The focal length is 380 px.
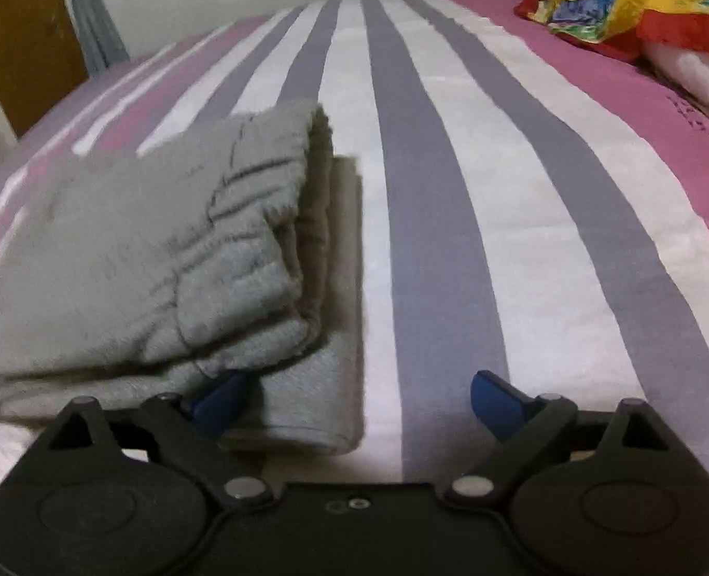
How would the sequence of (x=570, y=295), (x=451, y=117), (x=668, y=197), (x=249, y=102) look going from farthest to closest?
1. (x=249, y=102)
2. (x=451, y=117)
3. (x=668, y=197)
4. (x=570, y=295)

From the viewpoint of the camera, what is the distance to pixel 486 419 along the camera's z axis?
0.117 meters

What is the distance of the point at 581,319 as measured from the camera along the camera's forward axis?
0.499 ft

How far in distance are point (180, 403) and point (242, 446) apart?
0.045m

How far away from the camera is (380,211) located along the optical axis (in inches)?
8.63

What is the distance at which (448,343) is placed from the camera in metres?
0.157

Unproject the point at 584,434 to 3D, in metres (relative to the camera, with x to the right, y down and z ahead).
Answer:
(0.056, 0.036, 0.077)

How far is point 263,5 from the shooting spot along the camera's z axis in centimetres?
141.1

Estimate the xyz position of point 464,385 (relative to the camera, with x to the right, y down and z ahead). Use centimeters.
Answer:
(4.4, 3.9, 14.4)

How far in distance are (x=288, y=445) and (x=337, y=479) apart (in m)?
0.022

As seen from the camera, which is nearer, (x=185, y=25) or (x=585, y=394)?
(x=585, y=394)

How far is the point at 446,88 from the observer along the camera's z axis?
0.328 m

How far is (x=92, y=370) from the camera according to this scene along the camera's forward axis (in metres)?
0.132

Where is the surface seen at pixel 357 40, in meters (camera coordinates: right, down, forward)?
(0.003, -0.375, 0.493)

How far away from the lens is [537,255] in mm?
180

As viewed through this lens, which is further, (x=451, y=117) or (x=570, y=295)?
(x=451, y=117)

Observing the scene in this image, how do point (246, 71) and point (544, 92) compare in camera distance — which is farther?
point (246, 71)

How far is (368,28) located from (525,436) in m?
0.666

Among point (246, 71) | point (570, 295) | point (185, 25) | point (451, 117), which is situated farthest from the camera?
point (185, 25)

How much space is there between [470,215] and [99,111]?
77.3 cm

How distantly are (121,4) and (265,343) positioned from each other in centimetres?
213.4

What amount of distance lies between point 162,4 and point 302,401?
6.740 feet

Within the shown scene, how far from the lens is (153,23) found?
1.364 metres
